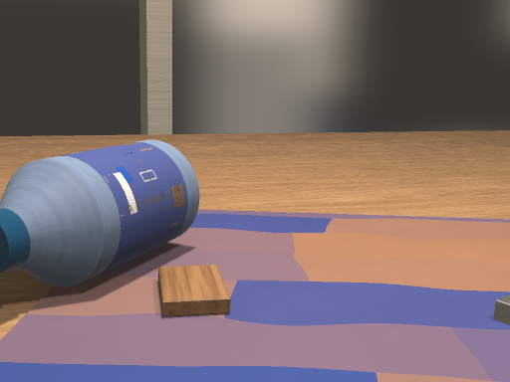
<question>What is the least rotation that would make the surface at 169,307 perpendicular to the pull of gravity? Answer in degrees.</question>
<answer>~90°</answer>
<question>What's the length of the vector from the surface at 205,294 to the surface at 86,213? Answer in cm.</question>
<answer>~7 centimetres</answer>
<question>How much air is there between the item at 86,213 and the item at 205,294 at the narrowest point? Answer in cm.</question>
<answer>~2 centimetres</answer>
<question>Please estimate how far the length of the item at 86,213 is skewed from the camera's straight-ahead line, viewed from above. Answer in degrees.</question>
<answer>~24°</answer>
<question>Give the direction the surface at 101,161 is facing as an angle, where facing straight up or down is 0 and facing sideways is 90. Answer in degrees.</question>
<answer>~24°</answer>
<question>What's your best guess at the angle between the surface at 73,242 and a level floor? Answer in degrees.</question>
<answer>~85°</answer>
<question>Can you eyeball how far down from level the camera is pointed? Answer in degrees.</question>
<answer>~12°</answer>
